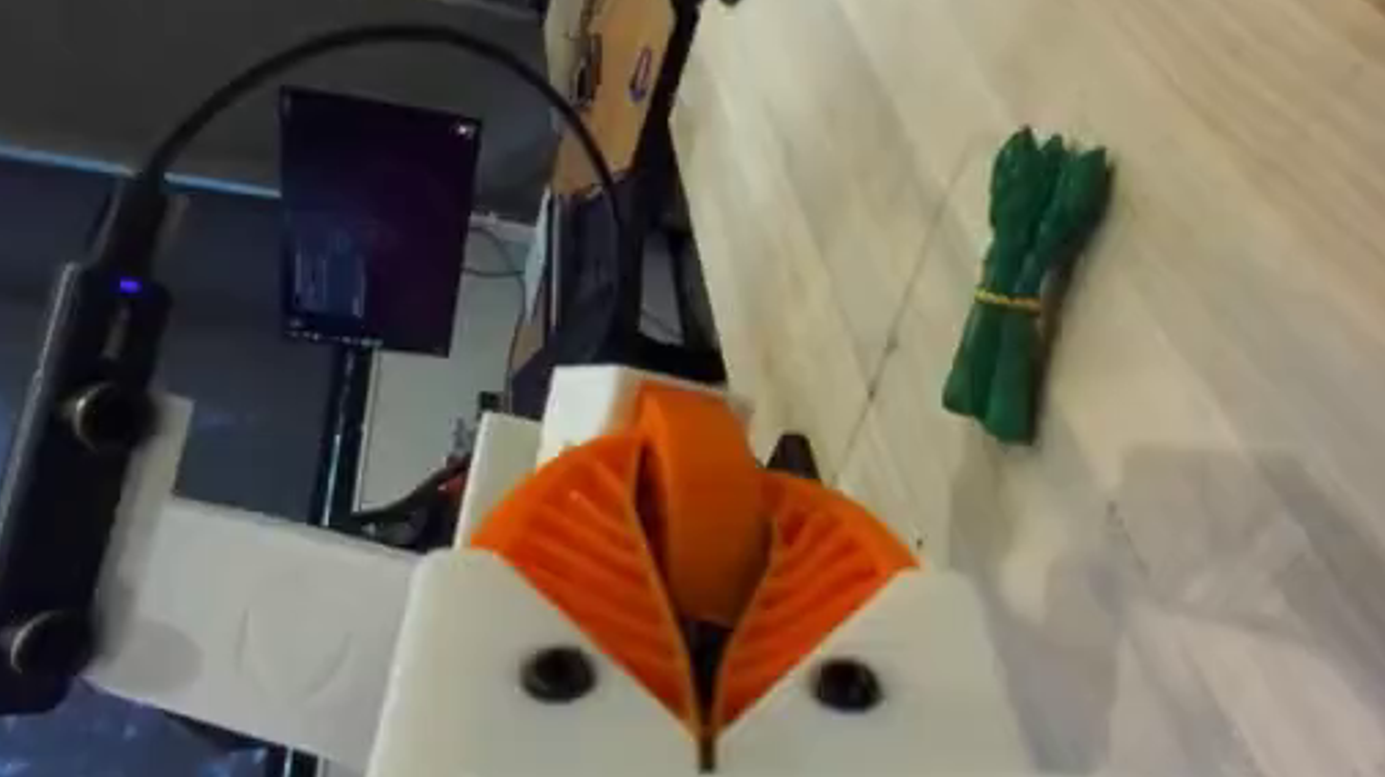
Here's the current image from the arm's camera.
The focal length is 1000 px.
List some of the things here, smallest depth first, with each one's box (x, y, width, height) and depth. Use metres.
1. green asparagus bundle: [942, 129, 169, 314]; 0.321 m
2. black computer monitor: [282, 88, 200, 268]; 1.999 m

